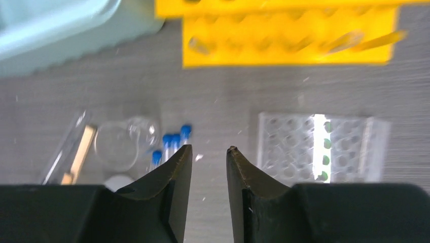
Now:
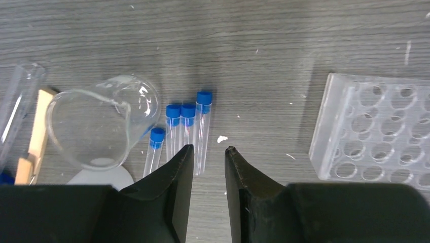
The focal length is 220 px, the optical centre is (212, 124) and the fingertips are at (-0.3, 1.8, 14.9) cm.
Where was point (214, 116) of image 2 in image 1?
[192, 142]
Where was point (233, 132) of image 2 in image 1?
[205, 152]
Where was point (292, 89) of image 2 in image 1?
[239, 123]
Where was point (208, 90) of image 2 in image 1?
[188, 125]
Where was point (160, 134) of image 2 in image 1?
[159, 154]
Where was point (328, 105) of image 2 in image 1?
[261, 132]
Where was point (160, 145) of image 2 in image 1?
[159, 162]
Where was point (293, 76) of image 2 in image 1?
[238, 115]
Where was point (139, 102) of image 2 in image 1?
[146, 133]
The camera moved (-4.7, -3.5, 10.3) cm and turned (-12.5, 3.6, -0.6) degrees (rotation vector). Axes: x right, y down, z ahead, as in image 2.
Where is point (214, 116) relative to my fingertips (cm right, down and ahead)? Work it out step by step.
In image 1: (192, 142)
Lens distortion: small
With the camera's turn undone = (192, 142) rotated by (12.5, -3.6, 0.6) degrees = (178, 93)
Parallax in x = 178 − 214 = -36 px
Pixels from centre = 178 − 212 = -34 px
Depth = (focal length × move right − pixels from centre × move ahead) / parallax = (220 × (-4.7) − (-34) × 10.3) / (-36) = (-1034 − (-350.2)) / (-36) = -683.8 / (-36) = 19.0 cm
Right of the camera = (x − centre x) × depth / focal length = (214 − 212) × 19.0 / 220 = 0.2 cm
Down from the camera = (y − centre y) × depth / focal length = (116 − 124) × 19.0 / 220 = -0.7 cm
From the fingertips = (right, down, depth) − fingertips = (0.2, -0.7, 19.0) − (-0.3, 1.8, 14.9) = (0.5, -2.5, 4.1) cm
Would the fingertips close on that exact spot? no
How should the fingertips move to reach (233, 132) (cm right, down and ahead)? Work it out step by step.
In image 1: (205, 152)
Lens distortion: small
With the camera's turn undone = (205, 152) rotated by (12.5, -3.6, 0.6) degrees = (191, 104)
Parallax in x = 191 − 233 = -42 px
Pixels from centre = 191 − 212 = -21 px
Depth = (focal length × move right − pixels from centre × move ahead) / parallax = (220 × (-4.7) − (-21) × 10.3) / (-42) = (-1034 − (-216.3)) / (-42) = -817.7 / (-42) = 19.5 cm
Right of the camera = (x − centre x) × depth / focal length = (233 − 212) × 19.5 / 220 = 1.9 cm
Down from the camera = (y − centre y) × depth / focal length = (132 − 124) × 19.5 / 220 = 0.7 cm
From the fingertips = (right, down, depth) − fingertips = (1.9, 0.7, 19.5) − (-0.3, 1.8, 14.9) = (2.2, -1.1, 4.6) cm
Would the fingertips close on that exact spot? no
